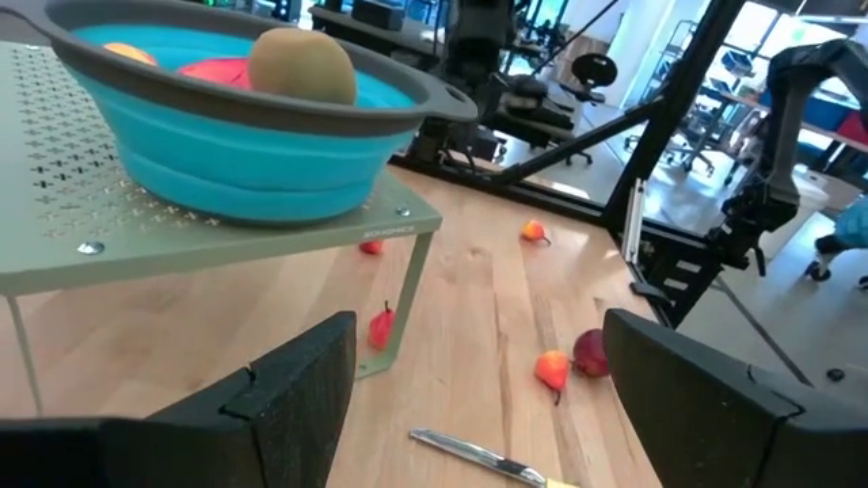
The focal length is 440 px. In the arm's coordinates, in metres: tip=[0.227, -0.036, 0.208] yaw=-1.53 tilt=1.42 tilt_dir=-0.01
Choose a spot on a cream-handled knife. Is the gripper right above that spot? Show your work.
Cream-handled knife: at (468, 452)
Where the gripper would land: below the picture
Error right in the picture ~ 0.079 m
Error up in the picture ~ 0.125 m
Picture right, in the arm's axes = (cos(yaw), sin(yaw)) = (cos(-1.53), sin(-1.53)) = (0.041, -0.999)
Picture up, in the arm's axes = (-sin(yaw), cos(yaw)) = (0.999, 0.041)
Move = error right * picture right + error up * picture up = 0.079 * (0.041, -0.999) + 0.125 * (0.999, 0.041) = (0.128, -0.074) m
New position = tip + move = (0.227, -0.036) + (0.128, -0.074) = (0.355, -0.110) m
Distance to move = sqrt(0.128**2 + (-0.074)**2) = 0.148 m
Lined up (within 0.02 m)? 0.148 >= 0.02, so no
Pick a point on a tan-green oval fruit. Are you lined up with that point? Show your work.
Tan-green oval fruit: at (300, 67)
Where the gripper would land: below the picture
Error right in the picture ~ -0.085 m
Error up in the picture ~ 0.141 m
Picture right, in the arm's axes = (cos(yaw), sin(yaw)) = (cos(-1.53), sin(-1.53)) = (0.041, -0.999)
Picture up, in the arm's axes = (-sin(yaw), cos(yaw)) = (0.999, 0.041)
Move = error right * picture right + error up * picture up = -0.085 * (0.041, -0.999) + 0.141 * (0.999, 0.041) = (0.137, 0.091) m
New position = tip + move = (0.227, -0.036) + (0.137, 0.091) = (0.364, 0.055) m
Distance to move = sqrt(0.137**2 + 0.091**2) = 0.164 m
Lined up (within 0.02 m)? 0.164 >= 0.02, so no
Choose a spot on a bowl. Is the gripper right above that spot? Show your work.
Bowl: at (261, 157)
Where the gripper would land: below the picture
Error right in the picture ~ -0.086 m
Error up in the picture ~ 0.099 m
Picture right, in the arm's axes = (cos(yaw), sin(yaw)) = (cos(-1.53), sin(-1.53)) = (0.041, -0.999)
Picture up, in the arm's axes = (-sin(yaw), cos(yaw)) = (0.999, 0.041)
Move = error right * picture right + error up * picture up = -0.086 * (0.041, -0.999) + 0.099 * (0.999, 0.041) = (0.095, 0.090) m
New position = tip + move = (0.227, -0.036) + (0.095, 0.090) = (0.322, 0.054) m
Distance to move = sqrt(0.095**2 + 0.090**2) = 0.131 m
Lined up (within 0.02 m)? 0.131 >= 0.02, so no
